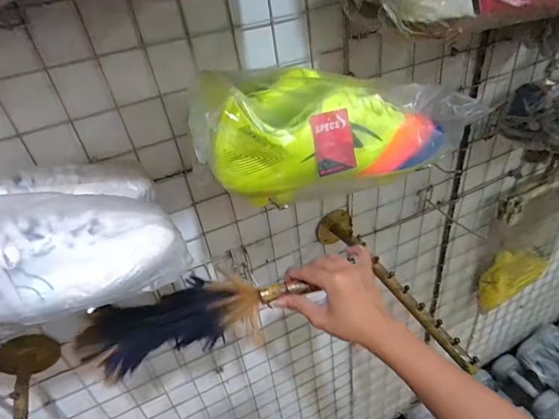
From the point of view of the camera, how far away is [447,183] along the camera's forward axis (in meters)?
0.725

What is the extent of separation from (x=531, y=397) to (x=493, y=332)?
0.935 ft

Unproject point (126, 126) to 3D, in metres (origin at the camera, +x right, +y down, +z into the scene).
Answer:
(-0.174, -0.094, 0.420)

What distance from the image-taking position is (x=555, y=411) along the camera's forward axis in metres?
1.187

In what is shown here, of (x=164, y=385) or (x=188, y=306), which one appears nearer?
(x=188, y=306)

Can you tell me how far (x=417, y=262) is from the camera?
809 millimetres

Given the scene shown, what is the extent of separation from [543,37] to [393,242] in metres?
0.409

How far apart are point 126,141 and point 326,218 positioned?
0.350m

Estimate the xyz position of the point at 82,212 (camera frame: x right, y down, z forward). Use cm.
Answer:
(-16.7, 0.3, 31.1)

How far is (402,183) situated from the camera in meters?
0.663

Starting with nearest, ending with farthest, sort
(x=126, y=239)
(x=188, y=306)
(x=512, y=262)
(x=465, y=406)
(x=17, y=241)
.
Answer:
1. (x=17, y=241)
2. (x=126, y=239)
3. (x=465, y=406)
4. (x=188, y=306)
5. (x=512, y=262)

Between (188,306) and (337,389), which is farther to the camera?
(337,389)

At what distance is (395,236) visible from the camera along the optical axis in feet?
2.408

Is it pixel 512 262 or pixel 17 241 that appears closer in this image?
pixel 17 241

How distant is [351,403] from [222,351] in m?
0.540

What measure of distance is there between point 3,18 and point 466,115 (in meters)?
0.449

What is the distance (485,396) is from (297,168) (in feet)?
0.913

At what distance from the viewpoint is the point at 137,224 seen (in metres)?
0.324

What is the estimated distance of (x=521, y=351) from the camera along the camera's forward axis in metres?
1.284

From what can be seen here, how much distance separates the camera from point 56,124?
0.390 meters

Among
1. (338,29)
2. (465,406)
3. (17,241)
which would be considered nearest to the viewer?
(17,241)

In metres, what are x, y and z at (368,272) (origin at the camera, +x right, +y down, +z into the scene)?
(0.101, 0.071, 0.416)

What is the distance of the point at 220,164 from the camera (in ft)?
1.072
